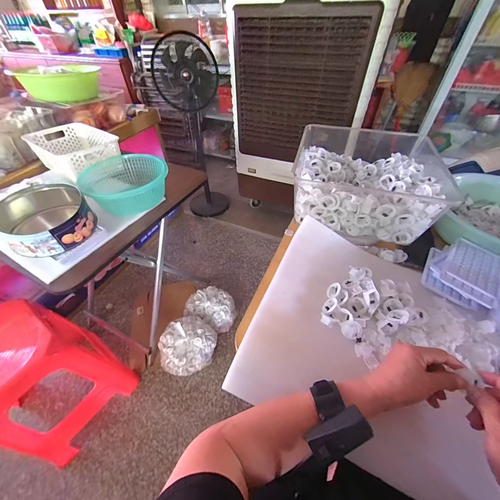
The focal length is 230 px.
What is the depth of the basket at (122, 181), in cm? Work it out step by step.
Edge pixels: (76, 183), (165, 183)
Physical size ~ 26.7 cm
Size in the image = 165 - 76 = 89 px
Depth = focal length * physical size / size in the image = 230 * 26.7 / 89 = 69.0 cm
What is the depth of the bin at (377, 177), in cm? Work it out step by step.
Edge pixels: (294, 192), (459, 192)
Physical size ~ 40.5 cm
Size in the image = 459 - 294 = 165 px
Depth = focal length * physical size / size in the image = 230 * 40.5 / 165 = 56.5 cm
